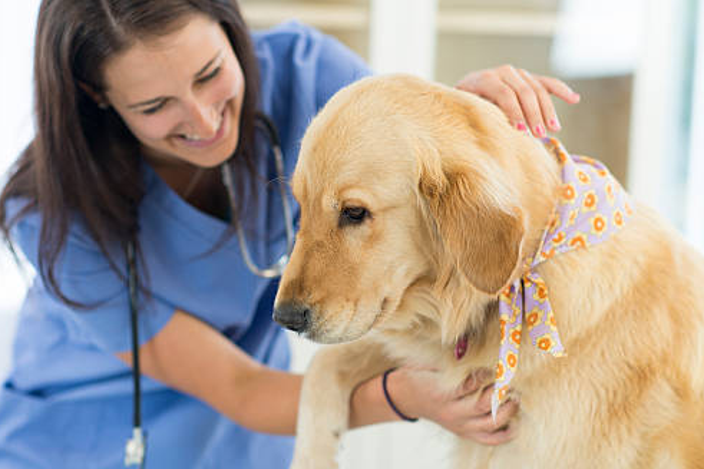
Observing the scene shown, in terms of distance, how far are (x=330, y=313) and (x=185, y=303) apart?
57 cm

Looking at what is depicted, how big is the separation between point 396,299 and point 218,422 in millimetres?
739

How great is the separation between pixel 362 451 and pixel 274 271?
107 cm

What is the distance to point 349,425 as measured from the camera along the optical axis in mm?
1127

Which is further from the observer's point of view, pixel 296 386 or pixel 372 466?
pixel 372 466

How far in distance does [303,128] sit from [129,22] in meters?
0.41

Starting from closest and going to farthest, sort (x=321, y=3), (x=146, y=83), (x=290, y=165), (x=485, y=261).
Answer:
(x=485, y=261) → (x=146, y=83) → (x=290, y=165) → (x=321, y=3)

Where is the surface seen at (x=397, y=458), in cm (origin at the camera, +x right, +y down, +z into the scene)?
(14, 67, 224)

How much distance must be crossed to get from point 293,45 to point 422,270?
2.39 feet

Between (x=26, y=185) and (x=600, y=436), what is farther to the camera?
(x=26, y=185)

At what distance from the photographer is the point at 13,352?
61.3 inches

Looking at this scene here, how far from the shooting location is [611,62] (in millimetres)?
2321

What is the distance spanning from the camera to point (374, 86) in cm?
89

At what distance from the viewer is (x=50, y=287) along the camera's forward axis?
4.07ft

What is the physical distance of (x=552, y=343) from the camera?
87 cm

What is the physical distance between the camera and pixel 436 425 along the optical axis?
1102 mm

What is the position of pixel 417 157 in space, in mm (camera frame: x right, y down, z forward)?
(75, -89, 848)

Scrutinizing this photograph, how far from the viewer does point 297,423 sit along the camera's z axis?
1169 millimetres

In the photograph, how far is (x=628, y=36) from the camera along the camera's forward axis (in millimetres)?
2290

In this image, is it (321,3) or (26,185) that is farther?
(321,3)

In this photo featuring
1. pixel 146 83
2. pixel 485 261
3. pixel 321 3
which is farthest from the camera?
pixel 321 3

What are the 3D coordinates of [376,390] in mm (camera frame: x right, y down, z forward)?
(35, 229, 1095)

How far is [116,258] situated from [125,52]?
37cm
